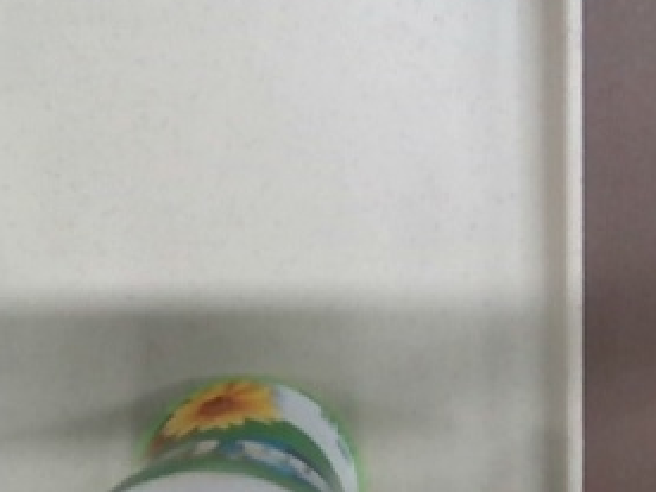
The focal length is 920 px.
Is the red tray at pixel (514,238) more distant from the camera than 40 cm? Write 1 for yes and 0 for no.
Not in this picture
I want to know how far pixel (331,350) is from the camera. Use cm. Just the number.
19.7
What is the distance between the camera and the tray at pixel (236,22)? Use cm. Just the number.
19.0
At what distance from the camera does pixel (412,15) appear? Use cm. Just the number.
19.0
